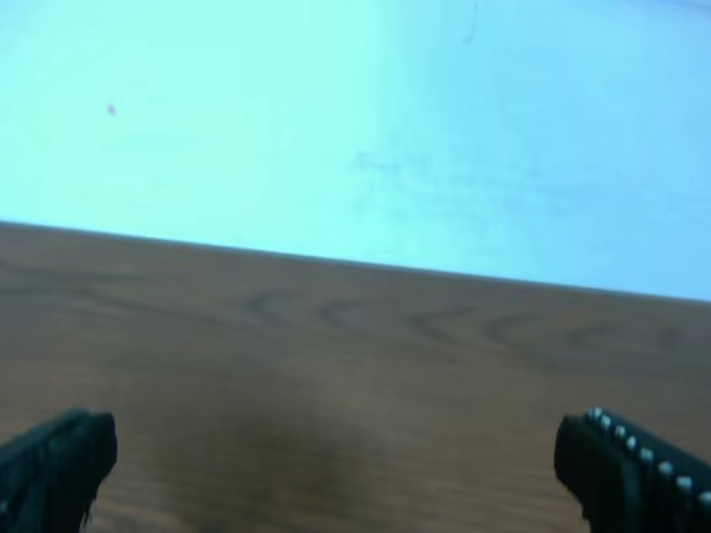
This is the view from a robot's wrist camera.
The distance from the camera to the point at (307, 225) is 61.1 cm.
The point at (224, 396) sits 45.1 cm from the camera.
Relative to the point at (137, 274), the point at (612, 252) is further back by 10.0 cm.
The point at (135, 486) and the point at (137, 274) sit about 25.9 cm from each other.
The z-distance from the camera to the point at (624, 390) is 54.8 cm.
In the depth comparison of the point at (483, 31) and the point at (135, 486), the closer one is the point at (135, 486).
